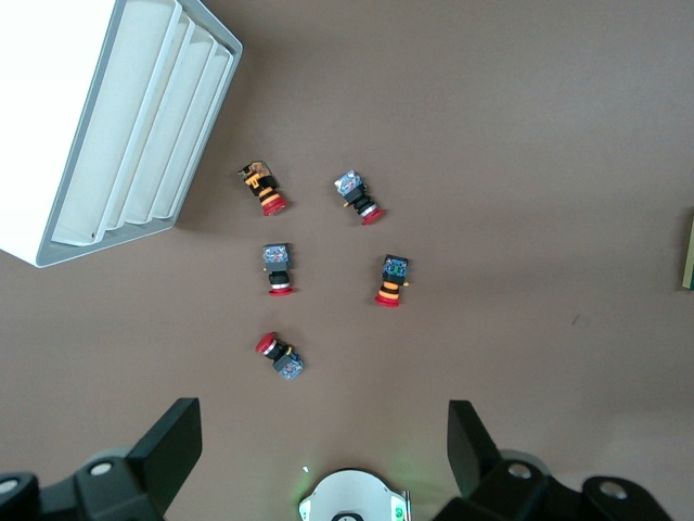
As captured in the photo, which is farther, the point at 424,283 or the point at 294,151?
the point at 424,283

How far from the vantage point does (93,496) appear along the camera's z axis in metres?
0.10

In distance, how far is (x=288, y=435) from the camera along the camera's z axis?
2.382ft

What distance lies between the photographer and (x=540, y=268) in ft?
2.13

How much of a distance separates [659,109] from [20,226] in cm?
78.7

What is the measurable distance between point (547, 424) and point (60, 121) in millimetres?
784

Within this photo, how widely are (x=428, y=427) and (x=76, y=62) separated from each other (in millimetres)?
680

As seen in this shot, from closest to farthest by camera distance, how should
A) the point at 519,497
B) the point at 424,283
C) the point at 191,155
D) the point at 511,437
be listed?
the point at 519,497
the point at 191,155
the point at 424,283
the point at 511,437

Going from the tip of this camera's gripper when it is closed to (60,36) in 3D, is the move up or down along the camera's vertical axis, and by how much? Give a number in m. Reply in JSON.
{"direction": "up", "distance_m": 0.241}

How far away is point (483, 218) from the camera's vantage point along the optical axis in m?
0.64

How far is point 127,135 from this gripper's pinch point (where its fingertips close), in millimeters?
380

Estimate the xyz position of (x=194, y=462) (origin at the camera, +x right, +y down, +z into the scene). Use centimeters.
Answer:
(-5.4, 6.8, 14.4)

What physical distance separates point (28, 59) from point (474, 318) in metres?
0.62

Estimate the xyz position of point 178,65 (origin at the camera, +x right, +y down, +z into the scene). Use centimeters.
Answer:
(-18.8, -21.8, 45.6)

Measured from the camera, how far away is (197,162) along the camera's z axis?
625mm

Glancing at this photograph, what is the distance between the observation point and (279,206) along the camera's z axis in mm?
612

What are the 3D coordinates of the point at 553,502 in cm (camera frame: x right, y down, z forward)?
(4.9, 5.7, 10.0)

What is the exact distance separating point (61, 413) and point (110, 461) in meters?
0.79

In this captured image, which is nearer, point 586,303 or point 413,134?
point 413,134

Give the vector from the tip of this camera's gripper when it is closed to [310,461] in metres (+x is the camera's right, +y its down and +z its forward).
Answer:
(-0.060, 0.284, 0.572)

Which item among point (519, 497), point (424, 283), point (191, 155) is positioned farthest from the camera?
point (424, 283)

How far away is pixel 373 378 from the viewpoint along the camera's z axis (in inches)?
27.47

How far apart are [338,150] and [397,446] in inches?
19.85

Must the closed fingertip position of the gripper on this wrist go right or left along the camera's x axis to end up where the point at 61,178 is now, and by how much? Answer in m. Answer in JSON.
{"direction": "left", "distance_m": 0.233}

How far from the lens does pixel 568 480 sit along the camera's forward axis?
0.73 m

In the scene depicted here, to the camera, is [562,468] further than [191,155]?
Yes

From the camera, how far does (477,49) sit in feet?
1.91
